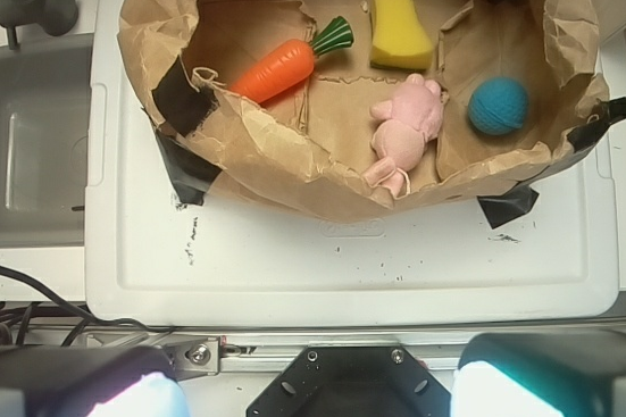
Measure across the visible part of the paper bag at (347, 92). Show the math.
Physical size ≈ 23.5 cm
Opposite edges: (136, 92), (607, 92)
Size in pixels = 607 − 136 = 471 px
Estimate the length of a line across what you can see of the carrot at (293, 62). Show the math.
Physical size ≈ 2.9 cm
Opposite edges: (281, 44), (304, 78)
Size in pixels = √((304 − 281)² + (78 − 44)²) = 41 px
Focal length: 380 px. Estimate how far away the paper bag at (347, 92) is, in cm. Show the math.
Depth = focal length × physical size / size in pixels = 380 × 23.5 / 471 = 19.0 cm
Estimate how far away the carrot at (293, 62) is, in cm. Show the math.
Depth = focal length × physical size / size in pixels = 380 × 2.9 / 41 = 26.9 cm
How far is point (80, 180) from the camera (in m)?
0.333
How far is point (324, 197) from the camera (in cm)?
17.6
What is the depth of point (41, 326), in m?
0.294
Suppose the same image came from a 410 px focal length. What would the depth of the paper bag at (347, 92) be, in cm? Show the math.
Depth = focal length × physical size / size in pixels = 410 × 23.5 / 471 = 20.5 cm
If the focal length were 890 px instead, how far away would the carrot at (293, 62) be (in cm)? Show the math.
Depth = focal length × physical size / size in pixels = 890 × 2.9 / 41 = 63.0 cm
